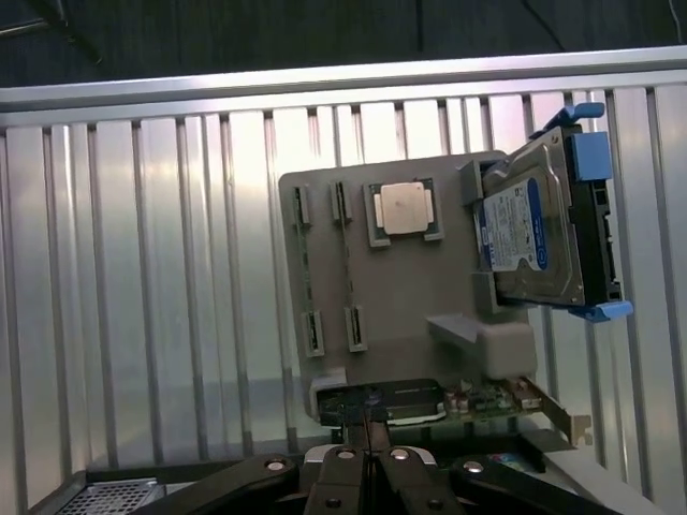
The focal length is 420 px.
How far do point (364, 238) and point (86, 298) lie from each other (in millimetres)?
253

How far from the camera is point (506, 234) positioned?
1.019 feet

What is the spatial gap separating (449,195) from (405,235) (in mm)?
53

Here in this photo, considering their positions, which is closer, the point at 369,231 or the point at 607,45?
the point at 369,231

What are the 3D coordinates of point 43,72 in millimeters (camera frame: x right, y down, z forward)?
(-886, -564, 1238)

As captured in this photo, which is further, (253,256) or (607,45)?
(607,45)

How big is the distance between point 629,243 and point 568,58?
0.597 feet

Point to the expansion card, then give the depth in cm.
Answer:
[429,398], 30.6 cm

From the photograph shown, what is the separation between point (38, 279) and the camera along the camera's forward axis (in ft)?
1.221

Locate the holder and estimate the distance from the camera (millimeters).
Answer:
(407, 290), 371 millimeters

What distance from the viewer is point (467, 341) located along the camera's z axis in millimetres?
268

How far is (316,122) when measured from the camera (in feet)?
1.268

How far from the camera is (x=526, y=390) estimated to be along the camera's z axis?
311mm

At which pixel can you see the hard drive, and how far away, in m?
(542, 231), 0.259 m

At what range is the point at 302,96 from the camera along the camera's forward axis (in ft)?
1.257

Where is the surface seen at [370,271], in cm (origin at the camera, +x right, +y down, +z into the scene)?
(2.5, 0.8, 37.1)

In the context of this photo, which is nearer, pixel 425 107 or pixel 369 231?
pixel 369 231

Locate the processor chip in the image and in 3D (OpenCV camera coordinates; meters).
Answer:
(403, 206), at (0.052, -0.048, 0.361)

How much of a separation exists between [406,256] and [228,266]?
6.24 inches

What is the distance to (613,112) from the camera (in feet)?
1.302

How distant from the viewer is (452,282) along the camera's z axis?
37.3 centimetres
